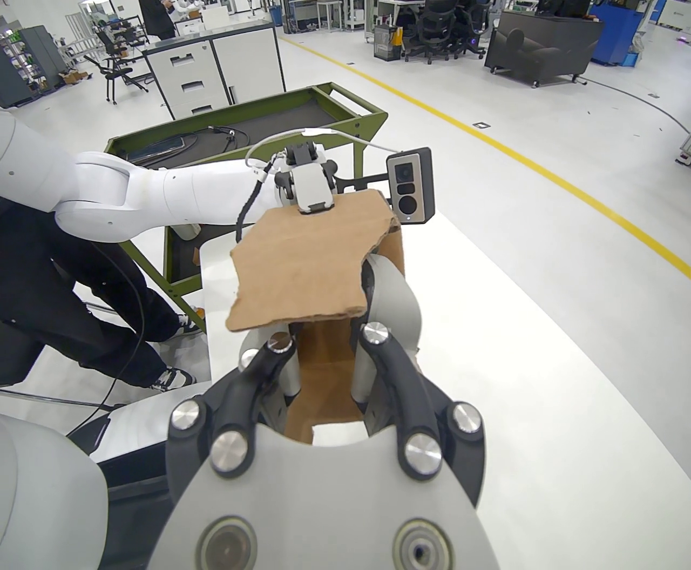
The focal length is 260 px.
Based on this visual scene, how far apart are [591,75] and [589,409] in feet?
17.07

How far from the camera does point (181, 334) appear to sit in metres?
1.08

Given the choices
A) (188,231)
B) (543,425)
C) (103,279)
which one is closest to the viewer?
(543,425)

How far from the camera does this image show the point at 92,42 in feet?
10.92

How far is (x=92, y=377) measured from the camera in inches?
40.04

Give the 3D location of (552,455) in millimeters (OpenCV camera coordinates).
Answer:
(302, 255, 324)

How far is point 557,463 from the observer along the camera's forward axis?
0.32 m

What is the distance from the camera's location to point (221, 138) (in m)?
0.71

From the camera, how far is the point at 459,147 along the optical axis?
2087 millimetres

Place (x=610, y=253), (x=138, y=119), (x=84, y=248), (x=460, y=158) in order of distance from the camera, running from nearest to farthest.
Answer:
(x=84, y=248) → (x=610, y=253) → (x=460, y=158) → (x=138, y=119)

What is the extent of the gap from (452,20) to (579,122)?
2.43m

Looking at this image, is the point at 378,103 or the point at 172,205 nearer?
the point at 172,205

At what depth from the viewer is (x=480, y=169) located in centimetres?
186.6

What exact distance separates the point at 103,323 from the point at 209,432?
0.95 m

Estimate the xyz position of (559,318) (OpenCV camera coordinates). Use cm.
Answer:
(100.3, 21.0, 109.3)

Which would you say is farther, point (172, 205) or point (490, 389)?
point (490, 389)

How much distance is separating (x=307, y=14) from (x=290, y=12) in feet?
1.06

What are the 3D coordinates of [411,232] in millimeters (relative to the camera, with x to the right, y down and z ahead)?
(180, -95, 617)

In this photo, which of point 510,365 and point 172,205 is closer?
point 172,205

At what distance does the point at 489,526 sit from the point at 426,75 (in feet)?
14.01

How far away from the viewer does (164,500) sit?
0.56m

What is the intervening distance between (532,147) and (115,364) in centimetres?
293.6

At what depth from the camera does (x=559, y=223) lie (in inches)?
57.43
